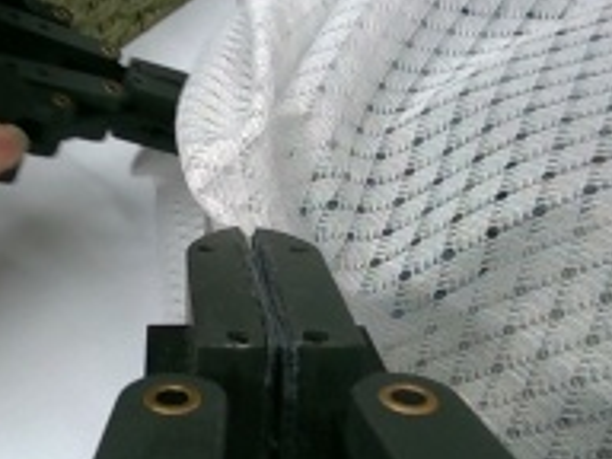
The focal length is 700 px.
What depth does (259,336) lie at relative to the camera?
3.15 inches

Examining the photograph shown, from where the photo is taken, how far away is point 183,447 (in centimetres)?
6.2

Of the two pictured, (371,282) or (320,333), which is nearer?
(320,333)

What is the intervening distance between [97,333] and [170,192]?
2.57 inches

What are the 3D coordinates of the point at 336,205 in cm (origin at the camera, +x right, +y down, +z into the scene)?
(0.6, -0.5, 15.9)

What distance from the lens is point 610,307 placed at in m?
0.127

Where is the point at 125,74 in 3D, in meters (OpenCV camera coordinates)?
(-0.063, -0.054, 0.237)

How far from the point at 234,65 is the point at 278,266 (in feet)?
0.290

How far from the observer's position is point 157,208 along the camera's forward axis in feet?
0.890

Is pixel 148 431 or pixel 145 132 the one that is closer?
pixel 148 431

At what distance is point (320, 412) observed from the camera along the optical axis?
7.8 cm

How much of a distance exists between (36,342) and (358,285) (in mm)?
142

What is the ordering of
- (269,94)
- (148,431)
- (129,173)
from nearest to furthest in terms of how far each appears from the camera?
(148,431)
(269,94)
(129,173)

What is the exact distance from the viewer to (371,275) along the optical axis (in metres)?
0.152

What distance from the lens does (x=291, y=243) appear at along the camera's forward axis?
103mm

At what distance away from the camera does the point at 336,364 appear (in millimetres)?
78

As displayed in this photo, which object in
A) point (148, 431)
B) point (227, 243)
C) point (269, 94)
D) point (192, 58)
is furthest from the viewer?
point (192, 58)

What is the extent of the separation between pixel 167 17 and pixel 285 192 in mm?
257

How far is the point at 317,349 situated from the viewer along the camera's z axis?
0.078 metres

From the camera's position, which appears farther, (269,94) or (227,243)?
(269,94)

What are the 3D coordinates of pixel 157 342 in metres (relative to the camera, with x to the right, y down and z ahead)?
(-0.019, 0.014, 0.085)

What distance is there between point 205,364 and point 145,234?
198 mm
